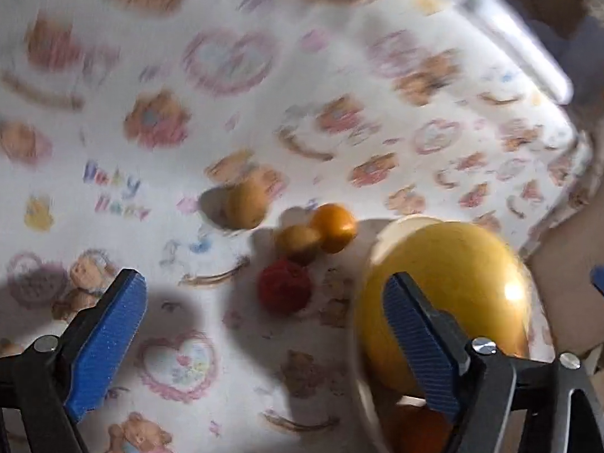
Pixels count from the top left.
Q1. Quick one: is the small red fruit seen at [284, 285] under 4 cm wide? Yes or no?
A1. yes

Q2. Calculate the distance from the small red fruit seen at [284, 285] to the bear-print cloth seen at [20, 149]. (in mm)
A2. 147 mm

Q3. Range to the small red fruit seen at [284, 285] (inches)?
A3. 6 in

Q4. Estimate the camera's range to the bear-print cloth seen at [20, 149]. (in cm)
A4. 14 cm

